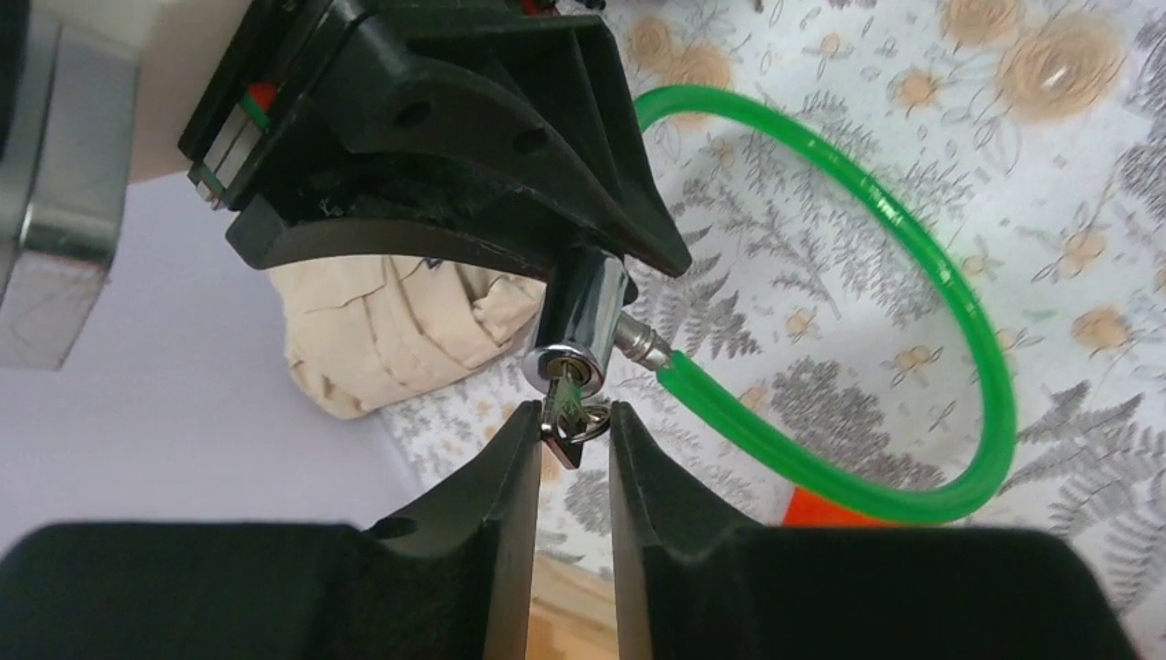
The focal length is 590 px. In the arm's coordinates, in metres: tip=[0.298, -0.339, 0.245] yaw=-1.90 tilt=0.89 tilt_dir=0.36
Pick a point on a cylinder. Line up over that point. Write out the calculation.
Cylinder: at (572, 337)
Going straight down, the gripper lands at: (842, 295)
Gap right in the picture ≈ -0.001 m
Gap up in the picture ≈ 0.019 m (as if seen from straight overhead; perspective puts the point's pixel below the landing spot)
Picture right, in the arm's axes = (cos(yaw), sin(yaw)) = (cos(-1.90), sin(-1.90)) = (-0.323, -0.946)
Picture up, in the arm's axes = (-sin(yaw), cos(yaw)) = (0.946, -0.323)
Move = gap right · picture right + gap up · picture up = -0.001 · (-0.323, -0.946) + 0.019 · (0.946, -0.323) = (0.018, -0.005) m
Goal = tip + move = (0.298, -0.339) + (0.018, -0.005) = (0.316, -0.344) m
Distance to move = √(0.018² + (-0.005)²) = 0.019 m
Lined up before the move (within 0.02 m)? 0.019 < 0.02, so yes
